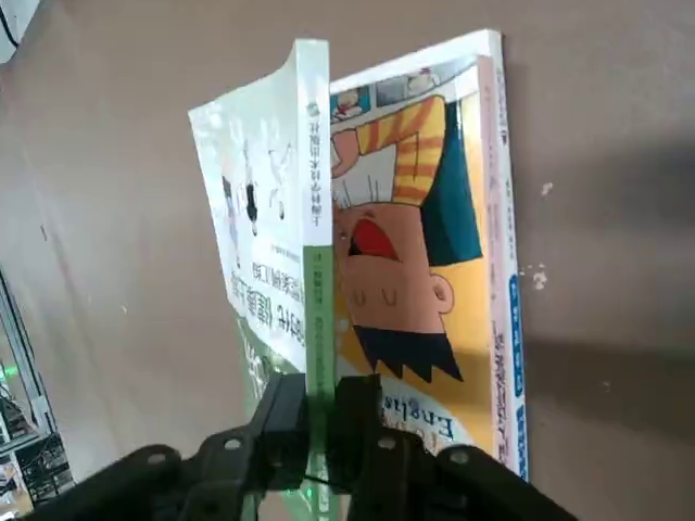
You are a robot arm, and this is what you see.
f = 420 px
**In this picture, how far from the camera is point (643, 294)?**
Roughly 15.6 centimeters from the viewpoint.

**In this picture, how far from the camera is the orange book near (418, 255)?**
Roughly 19.0 centimeters from the viewpoint.

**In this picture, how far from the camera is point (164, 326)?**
Roughly 50.7 centimeters from the viewpoint.

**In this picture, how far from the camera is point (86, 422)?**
Roughly 103.2 centimeters from the viewpoint.

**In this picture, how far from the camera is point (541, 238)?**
Roughly 17.7 centimeters from the viewpoint.

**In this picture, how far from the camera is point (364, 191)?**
Roughly 20.2 centimeters from the viewpoint.

